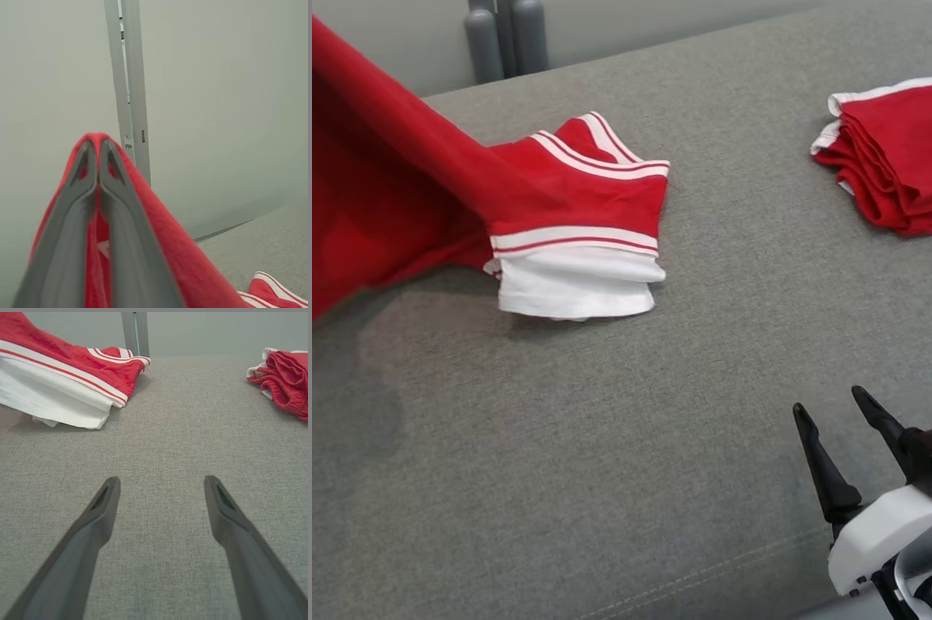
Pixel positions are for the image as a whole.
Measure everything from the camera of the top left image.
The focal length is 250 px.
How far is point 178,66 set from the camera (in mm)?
637

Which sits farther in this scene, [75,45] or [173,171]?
[173,171]

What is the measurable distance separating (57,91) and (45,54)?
8.0cm

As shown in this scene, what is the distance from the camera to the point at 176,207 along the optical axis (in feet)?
2.622

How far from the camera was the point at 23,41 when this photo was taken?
1.413 feet

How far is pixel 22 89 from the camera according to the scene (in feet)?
1.507

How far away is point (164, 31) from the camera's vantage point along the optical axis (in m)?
0.584

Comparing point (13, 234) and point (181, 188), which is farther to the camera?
point (181, 188)

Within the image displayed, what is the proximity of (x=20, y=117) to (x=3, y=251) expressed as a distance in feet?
1.127

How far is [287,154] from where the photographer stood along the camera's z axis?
0.978 meters

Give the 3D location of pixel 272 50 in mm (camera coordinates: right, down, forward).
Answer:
(330, -294, 778)

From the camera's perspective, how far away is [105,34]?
1.686 feet

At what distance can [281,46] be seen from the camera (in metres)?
0.789

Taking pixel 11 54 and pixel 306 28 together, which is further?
pixel 306 28

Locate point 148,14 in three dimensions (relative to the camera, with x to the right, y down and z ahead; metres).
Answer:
(-0.009, -0.315, 0.550)

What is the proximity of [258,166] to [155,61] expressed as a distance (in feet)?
1.724

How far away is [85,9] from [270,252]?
1.905ft
